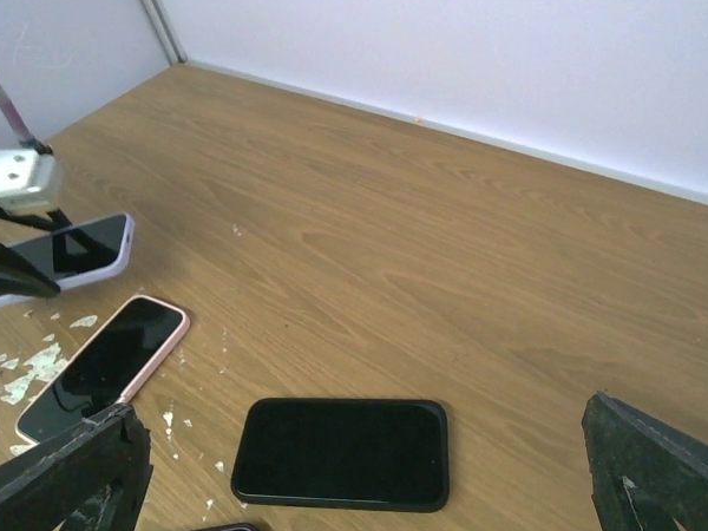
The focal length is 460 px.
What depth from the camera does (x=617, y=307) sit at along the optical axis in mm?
373

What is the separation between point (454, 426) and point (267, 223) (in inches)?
11.75

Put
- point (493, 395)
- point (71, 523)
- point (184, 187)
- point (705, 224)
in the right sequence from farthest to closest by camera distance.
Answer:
1. point (184, 187)
2. point (705, 224)
3. point (493, 395)
4. point (71, 523)

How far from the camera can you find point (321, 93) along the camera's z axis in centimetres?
72.3

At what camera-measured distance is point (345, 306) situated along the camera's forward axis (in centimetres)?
42.1

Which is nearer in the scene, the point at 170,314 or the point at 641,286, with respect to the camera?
the point at 641,286

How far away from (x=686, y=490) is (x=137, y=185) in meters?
0.654

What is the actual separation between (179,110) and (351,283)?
0.483 meters

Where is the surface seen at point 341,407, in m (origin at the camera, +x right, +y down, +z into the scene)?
(-0.009, 0.107, 0.347)

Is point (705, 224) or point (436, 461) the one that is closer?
point (436, 461)

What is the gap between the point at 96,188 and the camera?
2.053 feet

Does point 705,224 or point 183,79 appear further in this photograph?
point 183,79

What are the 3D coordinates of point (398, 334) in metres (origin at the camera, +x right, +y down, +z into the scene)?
(0.038, 0.059, 0.391)

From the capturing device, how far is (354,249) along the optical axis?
46.6 centimetres

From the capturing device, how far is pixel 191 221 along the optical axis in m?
0.542

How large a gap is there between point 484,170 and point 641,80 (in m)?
0.167

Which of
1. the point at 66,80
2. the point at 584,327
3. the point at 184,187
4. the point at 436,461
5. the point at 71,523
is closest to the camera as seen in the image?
the point at 71,523

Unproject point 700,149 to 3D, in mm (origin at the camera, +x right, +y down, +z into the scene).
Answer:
(334, -112, 434)

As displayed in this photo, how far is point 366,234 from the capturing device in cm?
47.8

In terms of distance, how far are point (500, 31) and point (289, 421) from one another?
1.435ft

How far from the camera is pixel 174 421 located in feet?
1.223

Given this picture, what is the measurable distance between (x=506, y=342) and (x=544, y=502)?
0.392ft

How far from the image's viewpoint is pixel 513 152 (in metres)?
0.525
